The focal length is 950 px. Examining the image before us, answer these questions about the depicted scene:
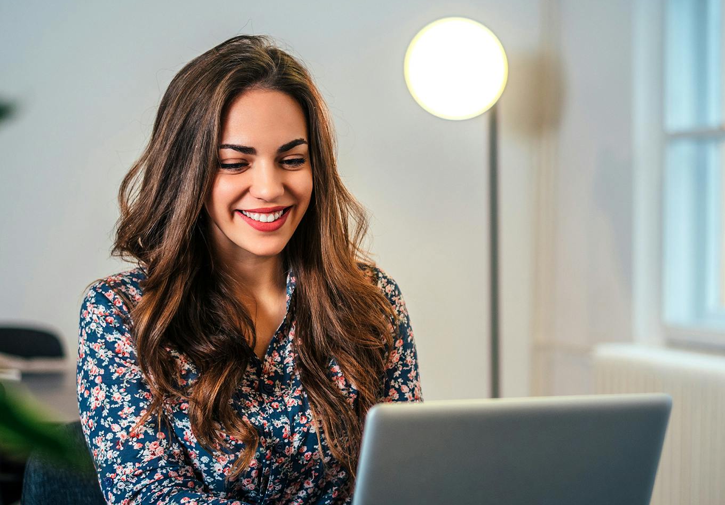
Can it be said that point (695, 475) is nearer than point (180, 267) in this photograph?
No

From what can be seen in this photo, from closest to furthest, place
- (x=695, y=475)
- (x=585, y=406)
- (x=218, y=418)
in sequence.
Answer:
1. (x=585, y=406)
2. (x=218, y=418)
3. (x=695, y=475)

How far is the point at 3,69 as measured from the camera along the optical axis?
335cm

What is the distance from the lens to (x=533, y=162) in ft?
13.2

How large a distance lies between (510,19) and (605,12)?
0.49m

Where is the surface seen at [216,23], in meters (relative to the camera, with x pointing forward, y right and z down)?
(3.61, -0.54, -0.85)

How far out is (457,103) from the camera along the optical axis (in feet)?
10.5

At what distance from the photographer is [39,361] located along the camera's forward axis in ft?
10.6

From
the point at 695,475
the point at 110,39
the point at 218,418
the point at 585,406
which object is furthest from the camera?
the point at 110,39

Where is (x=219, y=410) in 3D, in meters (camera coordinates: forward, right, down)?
(1.50, -0.22, 0.25)

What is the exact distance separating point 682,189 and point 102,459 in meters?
2.57

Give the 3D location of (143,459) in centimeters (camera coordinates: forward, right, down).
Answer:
(140, -32, 30)

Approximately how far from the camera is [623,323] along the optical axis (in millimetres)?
3523

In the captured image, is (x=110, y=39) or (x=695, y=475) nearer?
(x=695, y=475)

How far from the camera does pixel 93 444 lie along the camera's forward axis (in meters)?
1.44

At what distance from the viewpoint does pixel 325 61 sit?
3.76m

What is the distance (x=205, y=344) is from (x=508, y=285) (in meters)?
2.62

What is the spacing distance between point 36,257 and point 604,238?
2.09 m

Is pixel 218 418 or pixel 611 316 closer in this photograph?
pixel 218 418

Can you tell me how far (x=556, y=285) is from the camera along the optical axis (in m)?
3.96

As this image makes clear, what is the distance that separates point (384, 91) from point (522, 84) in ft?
2.02

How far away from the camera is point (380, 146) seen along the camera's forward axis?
3.85 meters

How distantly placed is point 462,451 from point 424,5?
322 cm
